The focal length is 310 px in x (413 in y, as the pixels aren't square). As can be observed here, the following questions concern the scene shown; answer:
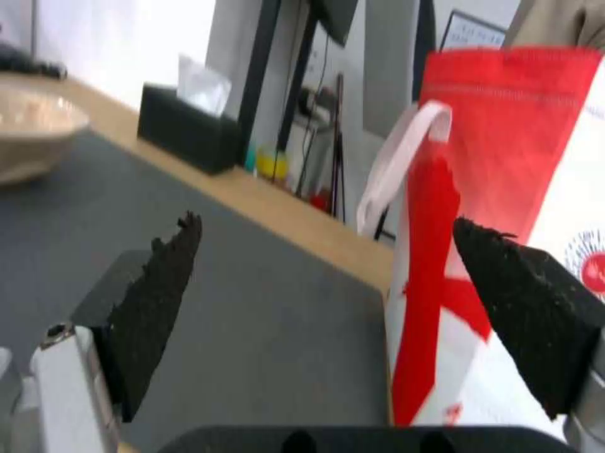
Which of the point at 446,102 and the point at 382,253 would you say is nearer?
the point at 446,102

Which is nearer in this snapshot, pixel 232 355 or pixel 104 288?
pixel 104 288

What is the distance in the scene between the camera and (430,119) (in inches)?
10.32

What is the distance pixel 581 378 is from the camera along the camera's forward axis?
0.246ft

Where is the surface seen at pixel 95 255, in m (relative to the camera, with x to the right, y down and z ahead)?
(-0.253, 0.027, 0.369)

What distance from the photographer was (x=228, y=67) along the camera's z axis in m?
0.934

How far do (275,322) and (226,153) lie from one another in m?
0.459

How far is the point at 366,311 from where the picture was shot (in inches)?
19.50

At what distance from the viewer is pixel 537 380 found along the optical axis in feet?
0.280

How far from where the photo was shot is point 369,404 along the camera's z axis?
34.5cm

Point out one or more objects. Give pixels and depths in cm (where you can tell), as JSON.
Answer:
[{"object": "beige paper-pulp bowl", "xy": [28, 128]}, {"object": "white-and-red takeout bag", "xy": [503, 189], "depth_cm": 21.1}]

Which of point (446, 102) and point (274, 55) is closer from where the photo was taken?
point (446, 102)

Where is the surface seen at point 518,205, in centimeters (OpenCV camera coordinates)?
(14.7, -1.1, 20.5)

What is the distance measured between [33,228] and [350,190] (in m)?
2.647

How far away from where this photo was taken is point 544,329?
0.083 metres

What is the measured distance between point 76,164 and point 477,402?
0.617m

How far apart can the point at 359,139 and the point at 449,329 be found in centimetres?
263.4

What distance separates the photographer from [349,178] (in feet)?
9.375
